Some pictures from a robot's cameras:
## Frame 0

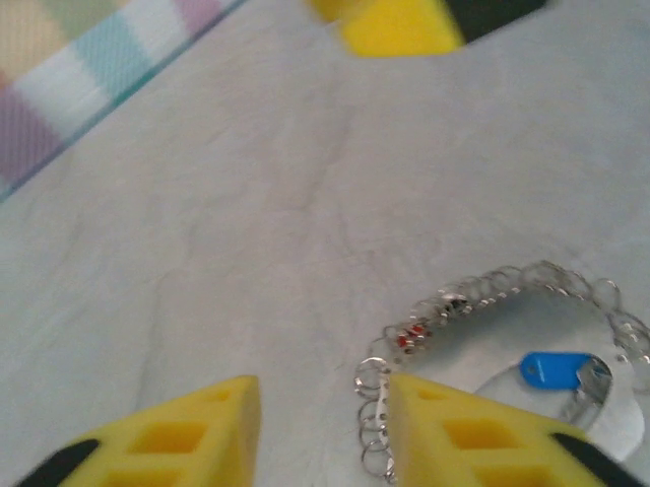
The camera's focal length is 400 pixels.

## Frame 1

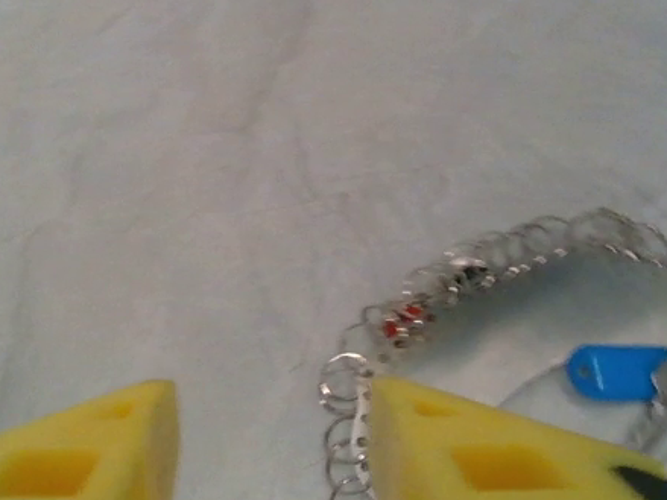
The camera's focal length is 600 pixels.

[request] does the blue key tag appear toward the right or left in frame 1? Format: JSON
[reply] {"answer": "right"}
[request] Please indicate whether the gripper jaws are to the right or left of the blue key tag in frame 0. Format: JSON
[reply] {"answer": "left"}
